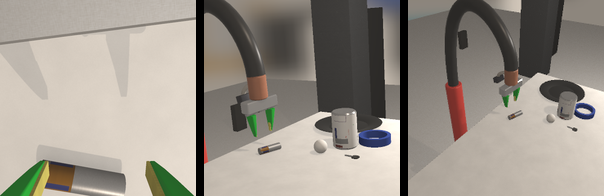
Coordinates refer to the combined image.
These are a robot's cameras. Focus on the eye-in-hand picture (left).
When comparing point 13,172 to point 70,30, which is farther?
point 70,30

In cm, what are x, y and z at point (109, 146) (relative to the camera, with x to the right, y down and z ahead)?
(1.0, 4.2, 15.7)

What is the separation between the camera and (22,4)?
0.81m

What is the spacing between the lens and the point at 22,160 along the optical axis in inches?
6.16

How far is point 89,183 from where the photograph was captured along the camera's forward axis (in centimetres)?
14.2

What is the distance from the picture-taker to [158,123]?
0.15 m

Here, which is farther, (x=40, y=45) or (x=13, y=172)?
(x=13, y=172)

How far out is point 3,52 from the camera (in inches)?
5.30

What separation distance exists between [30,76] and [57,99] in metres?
0.03

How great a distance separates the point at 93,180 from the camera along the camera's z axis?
0.14 m

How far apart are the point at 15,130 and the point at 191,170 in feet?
0.52

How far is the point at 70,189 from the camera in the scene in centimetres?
14.1

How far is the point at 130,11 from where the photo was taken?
0.84 meters

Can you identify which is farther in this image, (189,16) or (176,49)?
(189,16)

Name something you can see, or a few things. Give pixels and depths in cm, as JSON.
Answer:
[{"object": "battery", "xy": [84, 180], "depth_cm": 14.2}]

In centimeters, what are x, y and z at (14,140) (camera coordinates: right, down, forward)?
(-7.0, 3.5, 15.2)

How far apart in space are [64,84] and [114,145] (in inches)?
2.61

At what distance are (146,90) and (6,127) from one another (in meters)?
0.12
